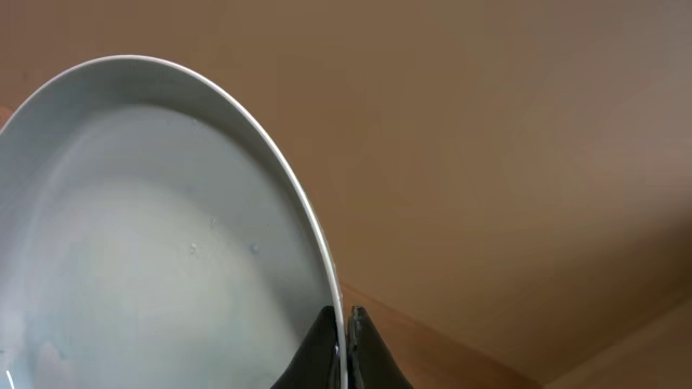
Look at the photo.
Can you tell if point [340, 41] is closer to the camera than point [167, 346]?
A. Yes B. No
B

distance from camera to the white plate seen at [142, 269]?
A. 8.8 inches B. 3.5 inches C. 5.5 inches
C

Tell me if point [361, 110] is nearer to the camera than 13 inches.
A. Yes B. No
B

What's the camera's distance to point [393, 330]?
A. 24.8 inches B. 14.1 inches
A

